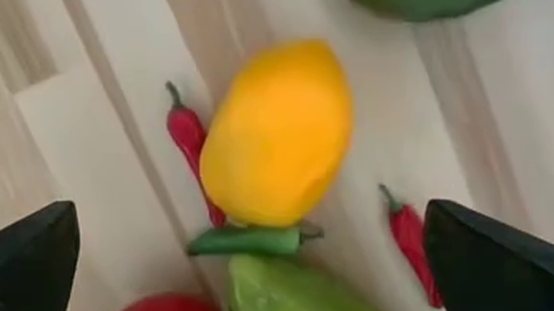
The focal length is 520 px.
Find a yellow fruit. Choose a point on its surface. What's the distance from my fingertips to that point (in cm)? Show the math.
Where the fingertips would meet: at (254, 224), depth ≈ 10.9 cm
Yellow fruit: at (277, 134), depth ≈ 18.6 cm
Ahead = object depth − fingertip depth = 18.6 − 10.9 = 7.7 cm
Right of the fingertips ≈ 1.5 cm
Down from the fingertips ≈ -1.9 cm
Straight-line distance = √(ahead² + right² + down²) = √(7.7² + 1.5² + (-1.9)²) = 8.1 cm
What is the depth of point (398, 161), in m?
0.23
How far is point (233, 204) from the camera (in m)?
0.20
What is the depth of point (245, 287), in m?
0.21
